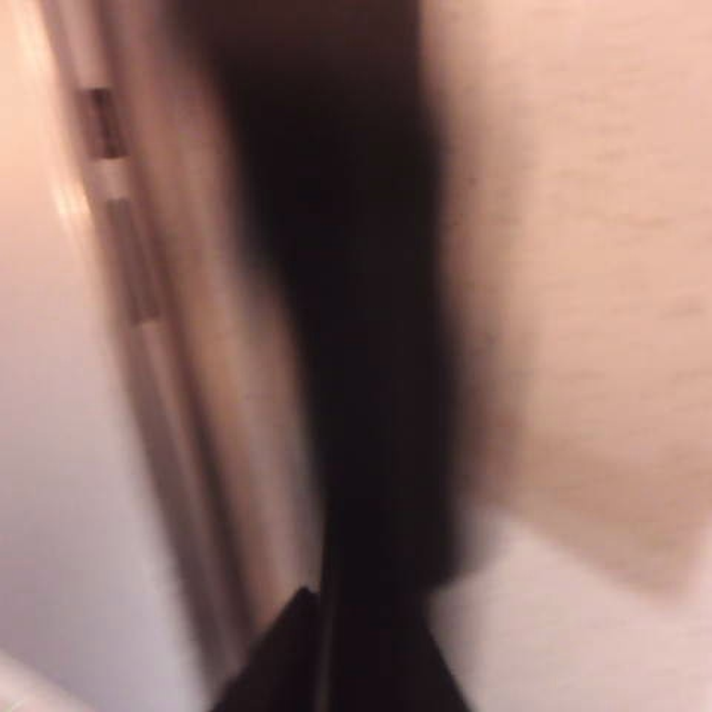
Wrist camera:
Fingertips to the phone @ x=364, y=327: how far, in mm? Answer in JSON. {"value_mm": 46}
